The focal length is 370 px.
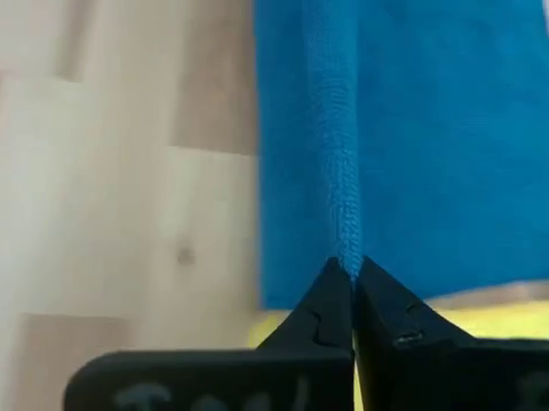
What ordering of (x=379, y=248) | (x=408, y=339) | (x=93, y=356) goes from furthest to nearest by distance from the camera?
1. (x=379, y=248)
2. (x=93, y=356)
3. (x=408, y=339)

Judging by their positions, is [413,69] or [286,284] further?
[413,69]

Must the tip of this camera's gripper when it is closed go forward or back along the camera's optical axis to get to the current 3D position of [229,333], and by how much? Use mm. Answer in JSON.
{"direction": "forward", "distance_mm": 44}

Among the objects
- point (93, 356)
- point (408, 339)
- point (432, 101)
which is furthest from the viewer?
point (432, 101)

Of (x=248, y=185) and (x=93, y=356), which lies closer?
(x=93, y=356)

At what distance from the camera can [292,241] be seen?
161 millimetres

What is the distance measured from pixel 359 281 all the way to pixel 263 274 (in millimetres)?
78

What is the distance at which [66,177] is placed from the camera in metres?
0.162

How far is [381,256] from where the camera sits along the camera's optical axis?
16.9 cm

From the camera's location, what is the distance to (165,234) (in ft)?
0.525

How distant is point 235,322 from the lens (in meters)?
0.153

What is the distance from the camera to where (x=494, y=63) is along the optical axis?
8.10 inches

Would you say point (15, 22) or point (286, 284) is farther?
point (15, 22)

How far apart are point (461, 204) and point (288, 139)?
0.093m

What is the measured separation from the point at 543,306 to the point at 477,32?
0.157 meters

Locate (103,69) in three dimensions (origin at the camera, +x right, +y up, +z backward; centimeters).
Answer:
(-7.8, 6.3, -17.8)

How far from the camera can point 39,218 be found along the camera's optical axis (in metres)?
0.156

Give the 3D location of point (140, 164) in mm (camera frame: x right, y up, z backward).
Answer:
(-58, 18, -167)

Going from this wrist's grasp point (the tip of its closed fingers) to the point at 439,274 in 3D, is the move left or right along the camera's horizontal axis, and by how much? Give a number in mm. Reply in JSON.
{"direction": "right", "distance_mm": 59}

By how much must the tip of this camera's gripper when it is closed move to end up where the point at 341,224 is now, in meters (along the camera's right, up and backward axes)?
(0.000, 0.014, -0.002)

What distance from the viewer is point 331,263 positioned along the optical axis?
0.099 meters

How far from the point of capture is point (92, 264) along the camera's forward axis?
15.4cm

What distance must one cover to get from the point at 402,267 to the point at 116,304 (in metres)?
0.123

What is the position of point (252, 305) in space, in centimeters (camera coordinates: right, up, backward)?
(-0.9, -4.1, -15.6)

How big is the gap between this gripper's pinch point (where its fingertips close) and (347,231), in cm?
1.2

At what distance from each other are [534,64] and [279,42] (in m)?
0.156

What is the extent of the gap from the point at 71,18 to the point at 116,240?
110 mm
